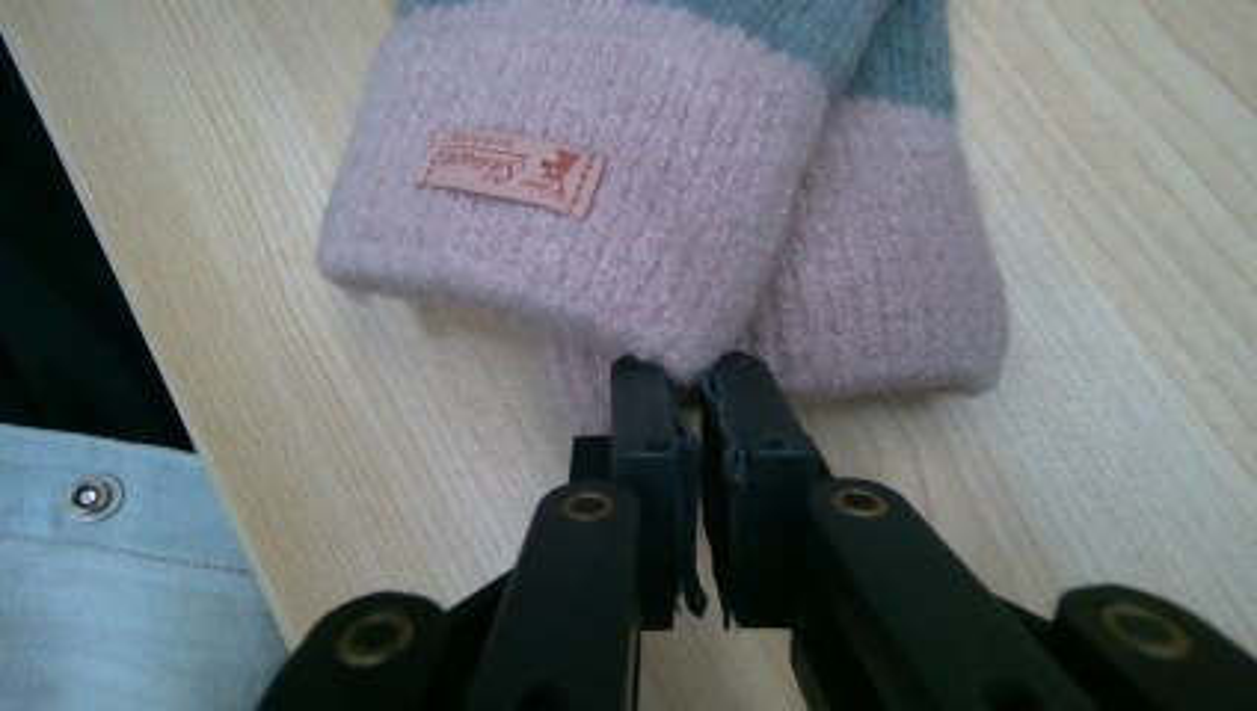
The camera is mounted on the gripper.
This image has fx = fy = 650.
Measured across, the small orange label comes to one centimetre.
